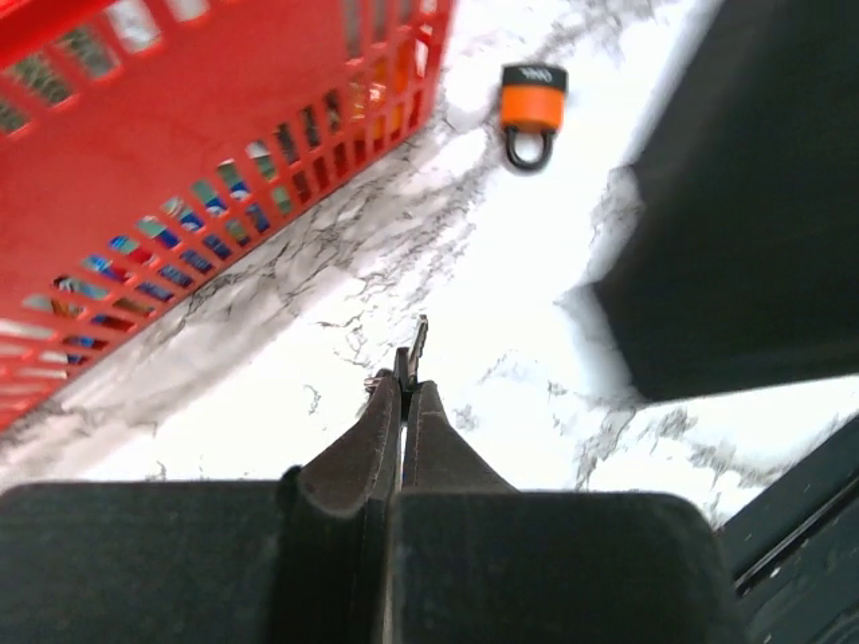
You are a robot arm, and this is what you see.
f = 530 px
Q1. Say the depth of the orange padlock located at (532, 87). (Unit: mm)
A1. It's 354 millimeters away.

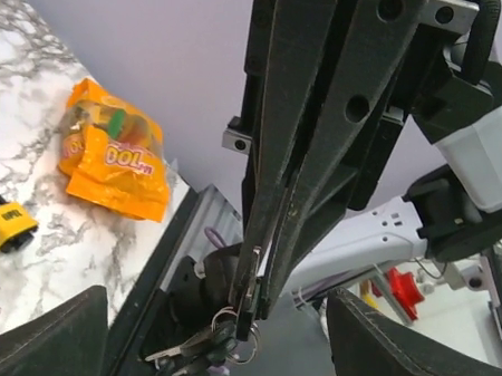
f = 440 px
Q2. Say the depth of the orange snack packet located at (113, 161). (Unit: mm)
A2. It's 552 millimeters away.

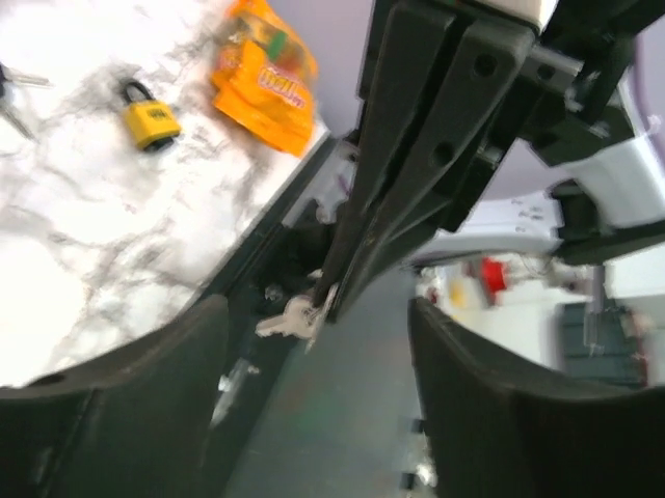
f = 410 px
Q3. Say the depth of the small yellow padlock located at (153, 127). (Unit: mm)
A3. It's 378 millimeters away.

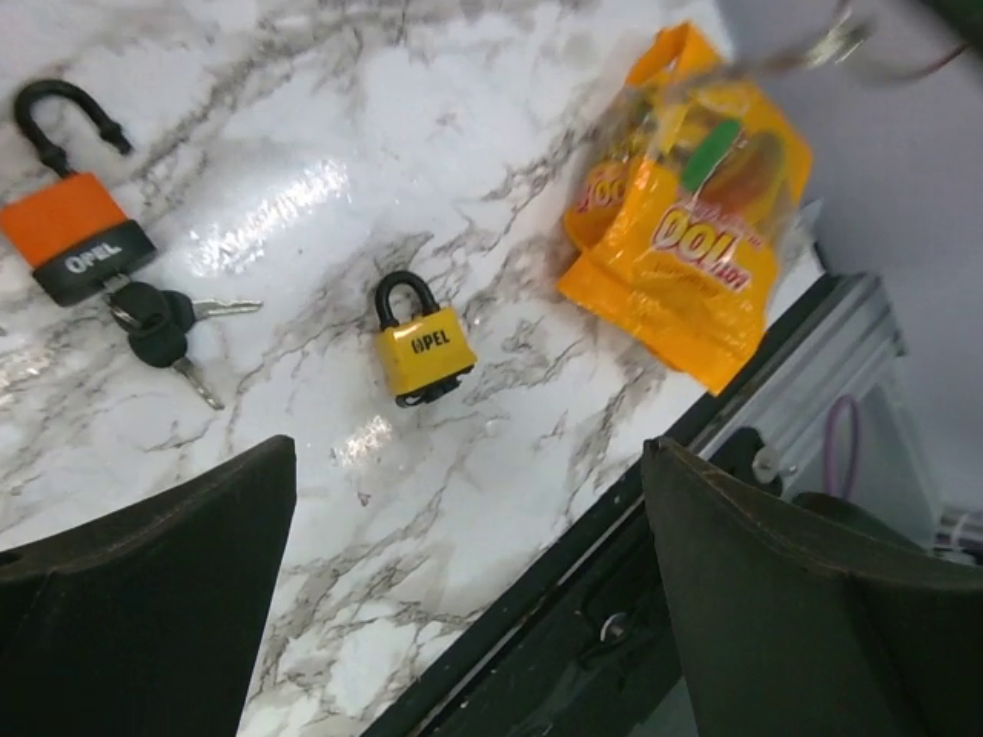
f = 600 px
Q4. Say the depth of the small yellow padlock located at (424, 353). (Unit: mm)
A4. It's 317 millimeters away.

